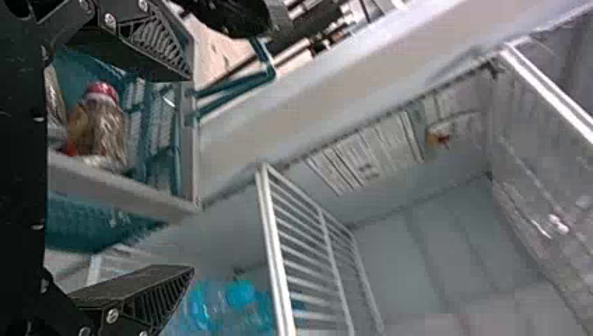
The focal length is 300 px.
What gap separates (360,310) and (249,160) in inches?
11.87

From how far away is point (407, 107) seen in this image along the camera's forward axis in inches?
14.07

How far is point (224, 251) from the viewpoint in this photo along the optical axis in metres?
0.573

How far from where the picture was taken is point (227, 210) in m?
0.459

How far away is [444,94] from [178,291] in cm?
34.1

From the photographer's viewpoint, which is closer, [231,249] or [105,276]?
[105,276]

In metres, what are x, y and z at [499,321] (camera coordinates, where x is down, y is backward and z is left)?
(0.235, -0.457, -0.302)

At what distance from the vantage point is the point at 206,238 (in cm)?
51.7

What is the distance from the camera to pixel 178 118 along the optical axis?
34.2cm

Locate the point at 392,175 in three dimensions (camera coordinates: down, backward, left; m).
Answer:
(0.015, -0.485, -0.145)

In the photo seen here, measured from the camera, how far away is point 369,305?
0.534 metres

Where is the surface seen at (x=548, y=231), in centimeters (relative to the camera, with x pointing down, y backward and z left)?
(8.6, -39.8, -32.7)

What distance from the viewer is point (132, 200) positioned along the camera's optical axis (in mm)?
253

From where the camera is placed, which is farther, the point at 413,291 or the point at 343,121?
the point at 413,291

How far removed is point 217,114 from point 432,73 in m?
0.246

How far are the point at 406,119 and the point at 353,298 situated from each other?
0.280 m

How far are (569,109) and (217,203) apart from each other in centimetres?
40.1

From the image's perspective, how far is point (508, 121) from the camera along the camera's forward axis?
1.163ft

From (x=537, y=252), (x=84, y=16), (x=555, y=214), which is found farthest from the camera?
(x=537, y=252)

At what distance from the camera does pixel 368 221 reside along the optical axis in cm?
61.0

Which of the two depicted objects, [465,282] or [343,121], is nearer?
[343,121]

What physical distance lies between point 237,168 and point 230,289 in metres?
0.145

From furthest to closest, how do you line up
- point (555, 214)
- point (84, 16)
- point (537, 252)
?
point (537, 252) → point (555, 214) → point (84, 16)
